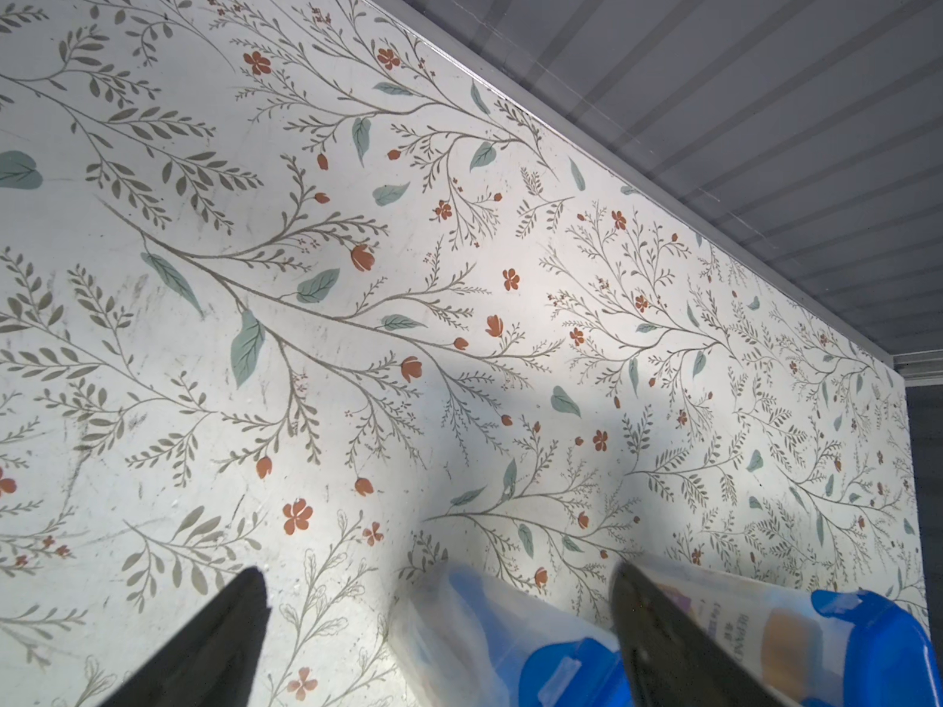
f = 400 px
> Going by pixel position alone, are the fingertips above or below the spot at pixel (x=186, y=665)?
above
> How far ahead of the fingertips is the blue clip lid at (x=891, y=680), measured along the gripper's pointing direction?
4.5 centimeters
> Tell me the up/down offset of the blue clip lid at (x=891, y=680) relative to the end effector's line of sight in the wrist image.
down by 13.1 centimeters
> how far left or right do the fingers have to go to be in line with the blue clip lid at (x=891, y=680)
right by 22.3 centimeters
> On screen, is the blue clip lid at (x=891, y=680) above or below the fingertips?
below
